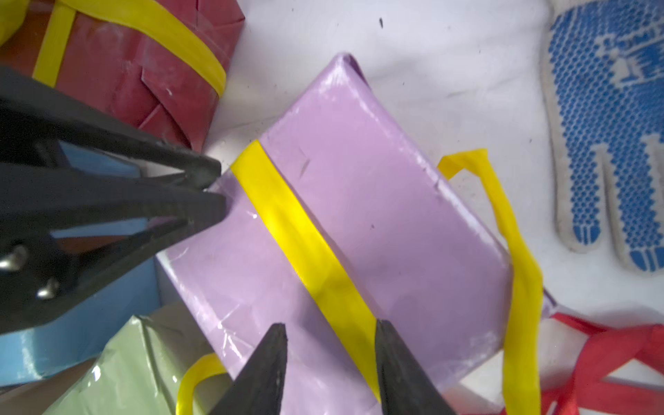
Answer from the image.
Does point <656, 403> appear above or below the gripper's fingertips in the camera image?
In the camera image, point <656, 403> is below the gripper's fingertips.
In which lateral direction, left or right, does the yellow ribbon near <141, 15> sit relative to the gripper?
Left, as far as I can tell.
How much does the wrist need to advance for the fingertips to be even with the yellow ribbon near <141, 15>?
Approximately 9.8 cm.
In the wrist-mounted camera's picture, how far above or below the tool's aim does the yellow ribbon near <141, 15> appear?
Target offset 11.8 cm up.
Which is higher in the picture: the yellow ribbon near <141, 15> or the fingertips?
The yellow ribbon near <141, 15> is higher in the picture.
